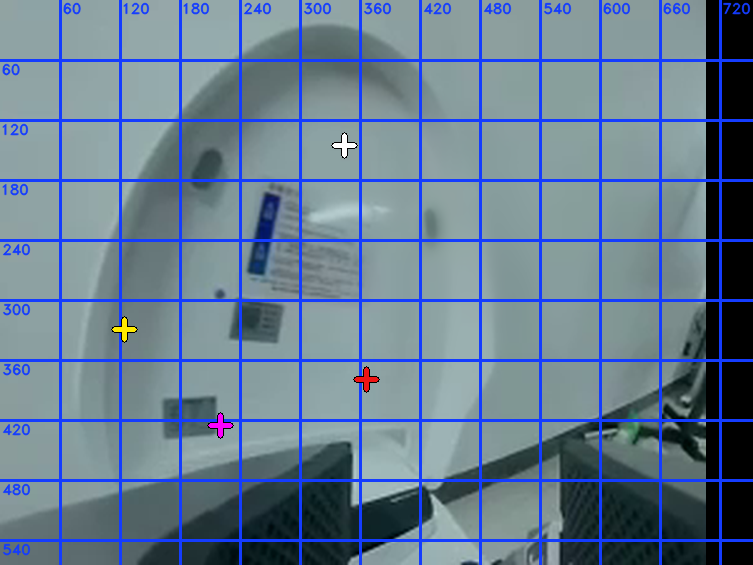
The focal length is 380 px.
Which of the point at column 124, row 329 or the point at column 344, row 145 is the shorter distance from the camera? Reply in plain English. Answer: Comparing the point at column 124, row 329 and the point at column 344, row 145, the smaller distance from the camera belongs to the point at column 124, row 329.
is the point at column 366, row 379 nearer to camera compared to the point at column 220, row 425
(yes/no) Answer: no
